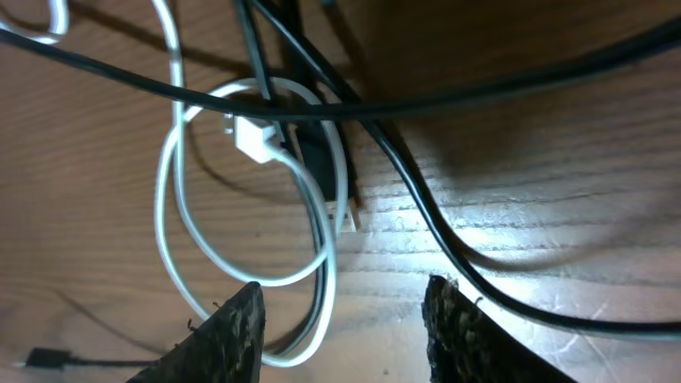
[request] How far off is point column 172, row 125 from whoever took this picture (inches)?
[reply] 5.5
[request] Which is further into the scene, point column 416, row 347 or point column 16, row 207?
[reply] point column 16, row 207
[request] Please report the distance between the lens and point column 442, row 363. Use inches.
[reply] 3.2
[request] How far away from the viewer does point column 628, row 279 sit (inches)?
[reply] 4.1
